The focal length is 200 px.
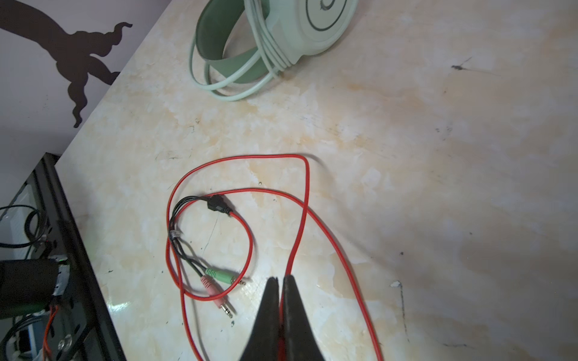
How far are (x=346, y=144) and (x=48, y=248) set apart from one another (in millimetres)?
455

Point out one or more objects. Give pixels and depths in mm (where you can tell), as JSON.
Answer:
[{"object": "red cable", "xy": [303, 204]}, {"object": "green headset", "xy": [312, 31], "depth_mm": 201}, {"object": "plugs", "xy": [219, 277], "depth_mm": 198}]

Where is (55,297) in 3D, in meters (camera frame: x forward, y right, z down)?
(0.267, -0.296, 0.157)

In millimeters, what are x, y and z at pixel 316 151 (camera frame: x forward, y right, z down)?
(206, 36, -19)

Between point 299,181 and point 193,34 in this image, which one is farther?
point 193,34

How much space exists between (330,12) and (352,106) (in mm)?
88

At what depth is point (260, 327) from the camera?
0.065m

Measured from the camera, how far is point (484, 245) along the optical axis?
0.138m

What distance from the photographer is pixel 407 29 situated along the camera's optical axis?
20.6 cm

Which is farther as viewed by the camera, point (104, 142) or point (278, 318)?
point (104, 142)

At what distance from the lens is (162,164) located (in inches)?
11.43

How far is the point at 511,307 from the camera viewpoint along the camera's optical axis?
0.412 ft

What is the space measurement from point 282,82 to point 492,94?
194 millimetres

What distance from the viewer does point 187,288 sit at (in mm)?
217

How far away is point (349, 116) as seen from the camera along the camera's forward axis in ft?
0.666

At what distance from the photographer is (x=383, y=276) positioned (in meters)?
0.154

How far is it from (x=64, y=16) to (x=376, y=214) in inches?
24.53

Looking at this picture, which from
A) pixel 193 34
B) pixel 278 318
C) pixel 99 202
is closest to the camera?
pixel 278 318
